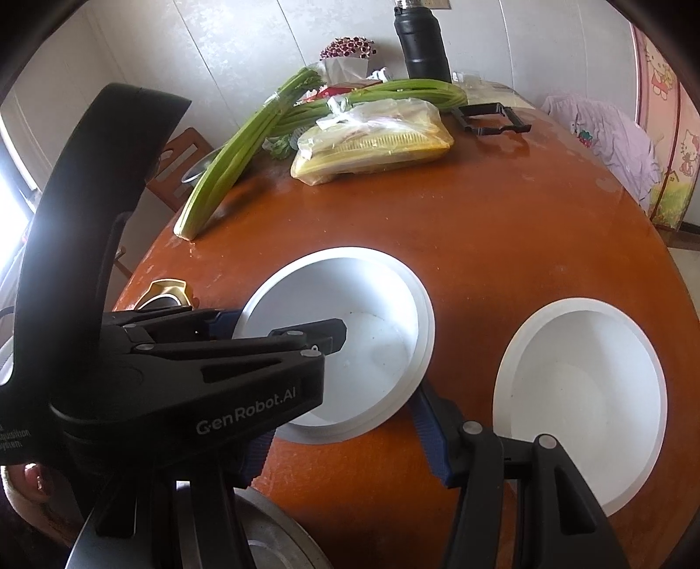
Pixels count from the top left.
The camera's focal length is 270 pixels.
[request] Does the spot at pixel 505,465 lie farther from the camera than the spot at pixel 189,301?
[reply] Nope.
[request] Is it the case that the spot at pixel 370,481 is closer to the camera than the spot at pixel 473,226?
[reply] Yep.
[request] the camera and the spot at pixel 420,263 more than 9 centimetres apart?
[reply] Yep.
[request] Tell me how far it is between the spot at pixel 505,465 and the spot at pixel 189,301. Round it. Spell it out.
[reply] Twenty-three centimetres.
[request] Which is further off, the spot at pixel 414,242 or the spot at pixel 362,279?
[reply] The spot at pixel 414,242.
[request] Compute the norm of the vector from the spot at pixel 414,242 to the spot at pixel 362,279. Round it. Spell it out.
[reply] Ten centimetres.
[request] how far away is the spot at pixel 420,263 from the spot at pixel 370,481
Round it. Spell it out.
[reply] Seventeen centimetres.
